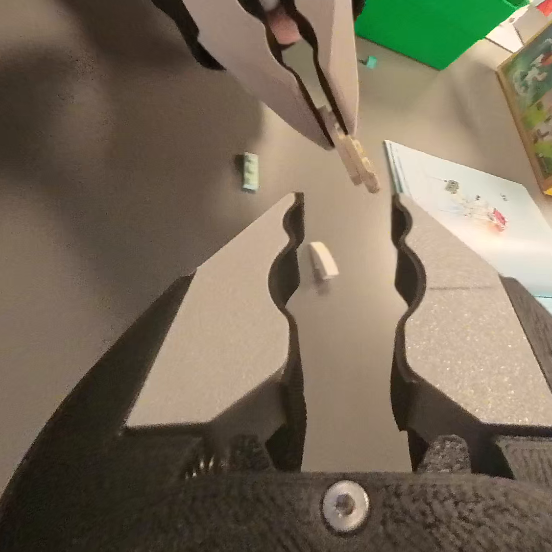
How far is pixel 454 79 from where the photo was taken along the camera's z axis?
393mm

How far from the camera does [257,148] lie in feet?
0.816

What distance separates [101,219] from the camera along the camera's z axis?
0.199 m

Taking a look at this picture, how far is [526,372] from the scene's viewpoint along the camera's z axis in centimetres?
6.6

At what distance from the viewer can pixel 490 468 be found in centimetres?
6.2

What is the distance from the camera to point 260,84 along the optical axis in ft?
0.473

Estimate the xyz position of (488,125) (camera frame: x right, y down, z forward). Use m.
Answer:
(0.237, -0.168, 0.385)

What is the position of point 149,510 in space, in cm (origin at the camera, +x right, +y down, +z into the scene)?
(-1.5, 2.9, 5.7)

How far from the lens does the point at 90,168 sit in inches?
8.07

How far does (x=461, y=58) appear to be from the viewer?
41.8 cm

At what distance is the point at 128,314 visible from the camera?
0.189m

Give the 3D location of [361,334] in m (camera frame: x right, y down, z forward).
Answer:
(0.052, 0.033, 0.230)
